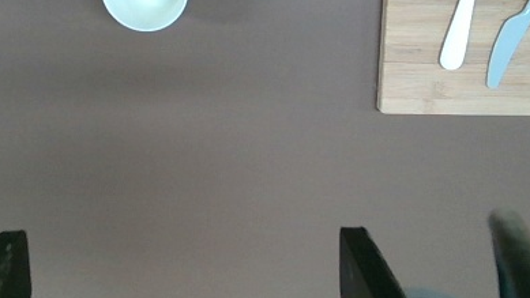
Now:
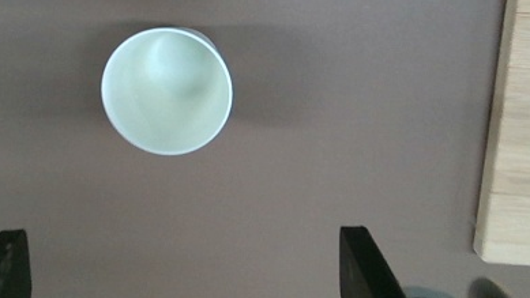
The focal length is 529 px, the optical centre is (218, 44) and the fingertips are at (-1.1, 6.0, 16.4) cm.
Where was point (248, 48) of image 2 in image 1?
out of view
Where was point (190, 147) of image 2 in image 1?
[159, 24]
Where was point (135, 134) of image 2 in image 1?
[122, 17]
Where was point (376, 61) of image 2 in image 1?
out of view
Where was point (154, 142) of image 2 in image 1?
[135, 23]
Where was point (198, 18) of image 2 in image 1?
out of view
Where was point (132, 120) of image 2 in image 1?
[121, 9]
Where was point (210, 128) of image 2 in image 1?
[173, 13]
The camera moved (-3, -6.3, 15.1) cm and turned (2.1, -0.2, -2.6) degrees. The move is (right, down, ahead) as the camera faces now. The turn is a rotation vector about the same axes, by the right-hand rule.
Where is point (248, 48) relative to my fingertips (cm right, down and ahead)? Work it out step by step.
Same point in image 1: out of view, so can't triangulate
Depth by eye ≈ 38.2 cm
Right of the camera = (x - centre x) * depth / focal length = (248 - 218) * 38.2 / 529 = 2.2 cm
Down from the camera = (y - centre y) * depth / focal length = (48 - 44) * 38.2 / 529 = 0.3 cm
Offset = (right, down, depth) - fingertips = (2.2, 0.3, 38.2) - (-1.1, 6.0, 16.4) = (3.3, -5.7, 21.8) cm
Between the fingers? no
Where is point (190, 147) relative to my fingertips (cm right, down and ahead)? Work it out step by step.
Same point in image 1: (159, 24)
Lens distortion: small
Without the rotation = (159, 24) rotated by (-2.1, 0.2, 2.6) degrees = (161, 41)
Shift in y = 41 - 147 = -106 px
Pixels from centre = 41 - 44 = -3 px
Depth = (focal length * move down - pixels from centre * move ahead) / shift = (529 * (-6.3) - (-3) * 15.1) / (-106) = (-3332.7 - (-45.3)) / (-106) = -3287.4 / (-106) = 31.0 cm
Right of the camera = (x - centre x) * depth / focal length = (190 - 218) * 31.0 / 529 = -1.6 cm
Down from the camera = (y - centre y) * depth / focal length = (147 - 44) * 31.0 / 529 = 6.0 cm
Offset = (right, down, depth) - fingertips = (-1.6, 6.0, 31.0) - (-1.1, 6.0, 16.4) = (-0.5, 0.0, 14.6) cm
Between the fingers? no
